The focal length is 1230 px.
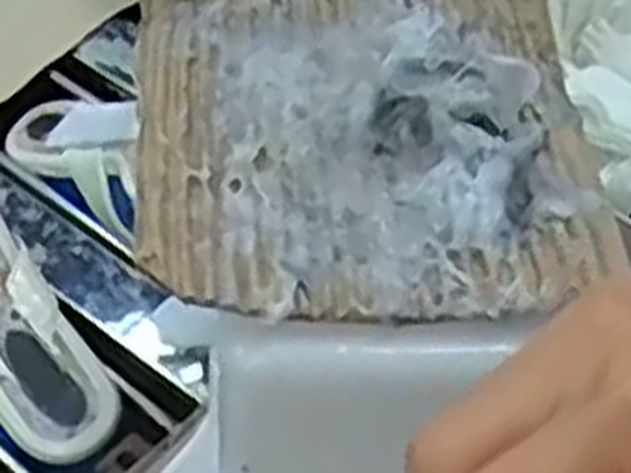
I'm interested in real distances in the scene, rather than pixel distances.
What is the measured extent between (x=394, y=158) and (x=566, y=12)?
26.4 cm

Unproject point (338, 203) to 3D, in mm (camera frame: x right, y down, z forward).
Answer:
(8, -11, 418)

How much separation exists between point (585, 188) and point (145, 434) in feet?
0.899

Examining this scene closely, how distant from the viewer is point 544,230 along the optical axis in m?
0.407

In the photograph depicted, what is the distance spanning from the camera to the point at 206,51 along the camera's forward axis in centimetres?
46.1

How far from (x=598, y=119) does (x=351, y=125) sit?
0.197 metres

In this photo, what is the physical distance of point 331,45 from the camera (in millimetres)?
474

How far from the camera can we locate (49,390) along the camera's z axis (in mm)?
582

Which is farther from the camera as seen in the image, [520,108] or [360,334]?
[520,108]

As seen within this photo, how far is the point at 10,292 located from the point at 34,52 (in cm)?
23.6

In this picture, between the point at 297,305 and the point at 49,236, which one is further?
the point at 49,236

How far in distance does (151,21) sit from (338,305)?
14.7cm

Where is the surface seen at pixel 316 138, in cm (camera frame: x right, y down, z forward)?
(0.0, -3.5, 43.8)

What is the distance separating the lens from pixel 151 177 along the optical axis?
1.355 ft

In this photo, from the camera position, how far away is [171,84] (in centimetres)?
44.6

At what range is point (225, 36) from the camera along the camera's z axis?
1.535ft

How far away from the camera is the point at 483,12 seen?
19.24 inches

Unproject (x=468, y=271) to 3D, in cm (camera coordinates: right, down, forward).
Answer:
(4.9, 1.1, 39.7)

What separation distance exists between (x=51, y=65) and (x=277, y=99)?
36.3 centimetres

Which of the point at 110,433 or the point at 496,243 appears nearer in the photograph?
the point at 496,243

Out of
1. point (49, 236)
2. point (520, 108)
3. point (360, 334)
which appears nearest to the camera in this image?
point (360, 334)

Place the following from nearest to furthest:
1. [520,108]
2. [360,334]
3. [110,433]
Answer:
1. [360,334]
2. [520,108]
3. [110,433]

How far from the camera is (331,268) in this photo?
398mm
